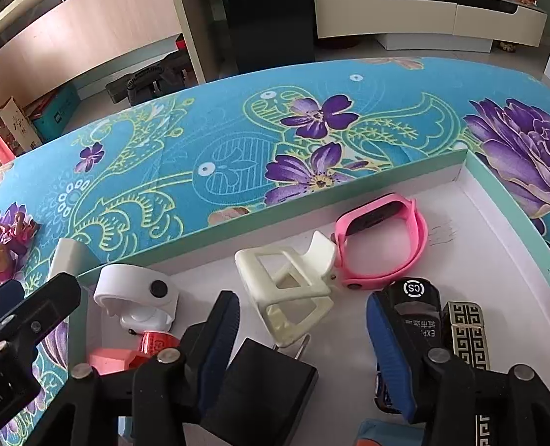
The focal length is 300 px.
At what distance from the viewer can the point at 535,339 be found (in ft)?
0.397

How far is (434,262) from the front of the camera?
0.166 metres

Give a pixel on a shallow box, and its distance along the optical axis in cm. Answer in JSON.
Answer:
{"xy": [544, 257], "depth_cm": 12.7}

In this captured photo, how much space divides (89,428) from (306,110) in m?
0.273

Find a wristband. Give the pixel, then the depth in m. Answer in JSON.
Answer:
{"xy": [381, 242], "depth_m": 0.181}

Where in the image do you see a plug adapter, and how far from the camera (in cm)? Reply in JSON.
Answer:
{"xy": [263, 399], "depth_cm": 11.8}

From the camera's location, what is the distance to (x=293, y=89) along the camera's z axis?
0.931ft

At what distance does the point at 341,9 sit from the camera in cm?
95.3

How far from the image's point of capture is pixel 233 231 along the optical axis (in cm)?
18.3

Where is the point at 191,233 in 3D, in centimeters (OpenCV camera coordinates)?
(-5.0, 0.6, 17.8)

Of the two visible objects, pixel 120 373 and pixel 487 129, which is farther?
pixel 487 129

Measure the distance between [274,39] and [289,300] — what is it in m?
1.169

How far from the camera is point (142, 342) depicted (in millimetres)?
154

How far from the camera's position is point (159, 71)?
896 mm

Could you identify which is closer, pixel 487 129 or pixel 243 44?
pixel 487 129

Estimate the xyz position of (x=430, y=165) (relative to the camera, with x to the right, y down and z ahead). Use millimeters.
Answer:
(104, -39, 182)

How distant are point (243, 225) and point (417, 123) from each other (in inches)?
6.93

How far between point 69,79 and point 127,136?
139.2 centimetres

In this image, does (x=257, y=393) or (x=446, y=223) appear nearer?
(x=257, y=393)

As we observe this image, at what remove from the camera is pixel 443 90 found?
25.4cm

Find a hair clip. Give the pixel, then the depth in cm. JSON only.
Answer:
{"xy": [288, 286], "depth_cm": 14.6}
